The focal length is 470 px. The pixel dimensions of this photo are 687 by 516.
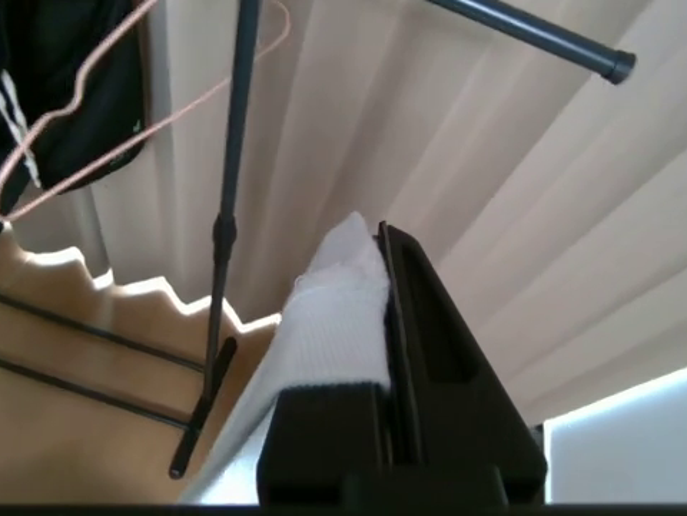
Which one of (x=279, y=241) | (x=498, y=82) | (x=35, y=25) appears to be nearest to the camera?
(x=35, y=25)

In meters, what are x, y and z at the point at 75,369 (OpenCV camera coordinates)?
(-0.738, 0.306, 1.273)

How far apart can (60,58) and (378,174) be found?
53.5cm

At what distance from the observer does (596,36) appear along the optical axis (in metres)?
0.586

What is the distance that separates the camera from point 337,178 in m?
0.993

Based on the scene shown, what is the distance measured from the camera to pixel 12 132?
1.979ft

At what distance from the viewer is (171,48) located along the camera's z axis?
73.8 centimetres

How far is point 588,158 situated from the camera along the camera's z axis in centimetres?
72.9

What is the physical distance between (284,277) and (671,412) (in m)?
0.984

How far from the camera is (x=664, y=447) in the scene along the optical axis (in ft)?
3.426

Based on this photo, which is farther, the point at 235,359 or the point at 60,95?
the point at 235,359

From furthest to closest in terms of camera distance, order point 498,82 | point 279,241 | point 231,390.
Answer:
point 231,390 > point 279,241 > point 498,82

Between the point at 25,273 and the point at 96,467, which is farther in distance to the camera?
the point at 25,273

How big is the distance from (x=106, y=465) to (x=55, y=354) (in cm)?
34.2

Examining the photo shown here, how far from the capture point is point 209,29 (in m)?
0.727

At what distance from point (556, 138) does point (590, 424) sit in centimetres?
94.0

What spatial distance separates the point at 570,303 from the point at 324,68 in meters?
0.716

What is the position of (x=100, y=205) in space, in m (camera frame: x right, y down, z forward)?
(-0.561, -0.121, 1.075)

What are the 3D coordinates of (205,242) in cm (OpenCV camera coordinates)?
(-35.3, -3.8, 120.2)

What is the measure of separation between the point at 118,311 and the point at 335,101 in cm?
98.7

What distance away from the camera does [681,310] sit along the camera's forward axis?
3.074ft

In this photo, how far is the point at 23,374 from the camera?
1.224 meters
